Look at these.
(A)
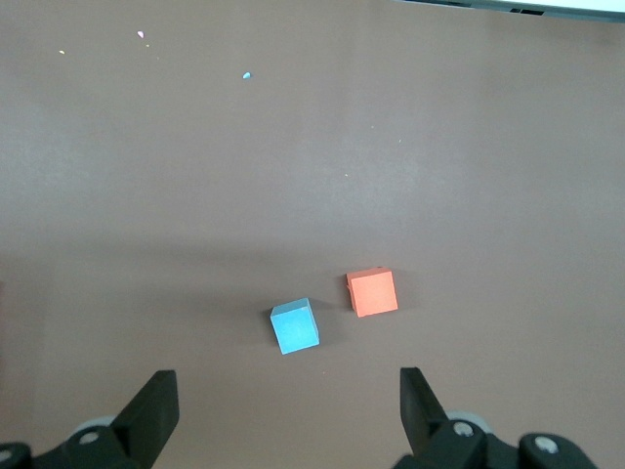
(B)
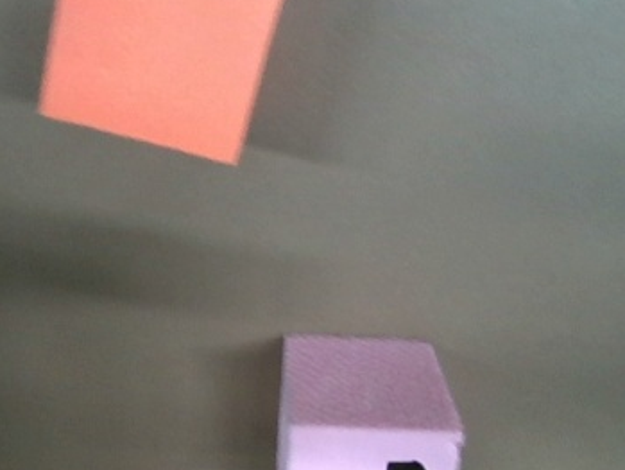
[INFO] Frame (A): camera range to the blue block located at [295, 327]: 22.3 inches
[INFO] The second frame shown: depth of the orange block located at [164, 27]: 7.3 inches
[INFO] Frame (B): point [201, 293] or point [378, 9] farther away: point [201, 293]
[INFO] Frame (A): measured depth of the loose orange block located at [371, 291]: 22.1 inches
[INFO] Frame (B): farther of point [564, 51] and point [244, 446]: point [244, 446]
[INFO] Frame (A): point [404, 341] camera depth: 24.7 inches
